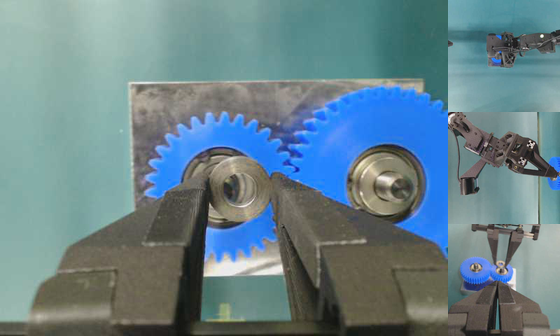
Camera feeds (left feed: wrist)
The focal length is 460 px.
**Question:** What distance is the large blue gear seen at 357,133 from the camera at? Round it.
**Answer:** 19 centimeters

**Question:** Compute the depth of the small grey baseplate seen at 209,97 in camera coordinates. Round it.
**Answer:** 23 centimeters

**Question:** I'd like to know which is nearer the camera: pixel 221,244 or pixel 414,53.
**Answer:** Pixel 221,244

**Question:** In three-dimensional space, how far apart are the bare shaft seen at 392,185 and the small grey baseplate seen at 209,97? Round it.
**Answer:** 10 centimeters

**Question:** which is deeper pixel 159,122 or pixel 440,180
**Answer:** Pixel 159,122

